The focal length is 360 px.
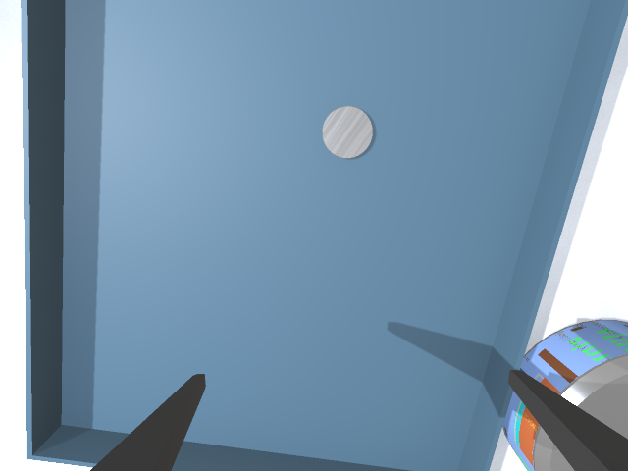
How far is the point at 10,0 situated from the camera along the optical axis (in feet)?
0.457

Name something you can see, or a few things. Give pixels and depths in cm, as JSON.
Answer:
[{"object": "coin", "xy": [347, 131], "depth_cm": 14.5}, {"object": "can", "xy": [579, 378], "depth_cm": 13.9}, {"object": "tray", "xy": [289, 235], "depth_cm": 15.5}]

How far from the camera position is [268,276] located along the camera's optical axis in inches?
6.27

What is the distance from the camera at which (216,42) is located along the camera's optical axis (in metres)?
0.140

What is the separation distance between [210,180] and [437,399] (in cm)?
14.5

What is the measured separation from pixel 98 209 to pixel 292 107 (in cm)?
9.2

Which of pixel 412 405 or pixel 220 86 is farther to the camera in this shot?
pixel 412 405

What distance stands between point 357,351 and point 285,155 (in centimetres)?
9.4

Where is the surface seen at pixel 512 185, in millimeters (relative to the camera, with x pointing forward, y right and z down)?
(151, 83, -21)

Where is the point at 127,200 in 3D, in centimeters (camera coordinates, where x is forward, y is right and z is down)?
(15.2, -7.9, -1.5)

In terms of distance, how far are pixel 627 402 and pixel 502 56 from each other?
0.140 metres

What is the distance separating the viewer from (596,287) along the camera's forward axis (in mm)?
164

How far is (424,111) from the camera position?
0.145m

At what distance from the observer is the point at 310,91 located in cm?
14.3

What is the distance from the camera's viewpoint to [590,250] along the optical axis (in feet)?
0.525

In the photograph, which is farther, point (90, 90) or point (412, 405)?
point (412, 405)

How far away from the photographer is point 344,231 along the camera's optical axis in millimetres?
155
